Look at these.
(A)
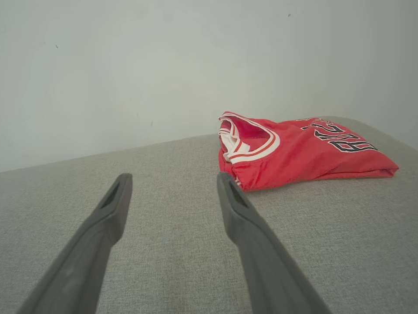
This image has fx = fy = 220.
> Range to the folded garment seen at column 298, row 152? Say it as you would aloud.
Two hundred eighty-four millimetres.
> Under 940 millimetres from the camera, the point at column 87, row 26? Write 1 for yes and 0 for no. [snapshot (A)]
1
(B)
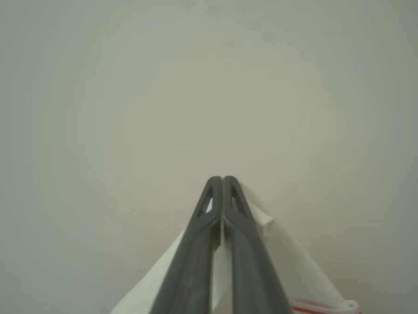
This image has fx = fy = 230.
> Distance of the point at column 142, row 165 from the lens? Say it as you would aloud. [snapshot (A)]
Three hundred fifty-three millimetres.
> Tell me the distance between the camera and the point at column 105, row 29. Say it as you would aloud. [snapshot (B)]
Three hundred forty millimetres.
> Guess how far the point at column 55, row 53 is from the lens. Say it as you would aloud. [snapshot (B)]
Three hundred fifty millimetres.
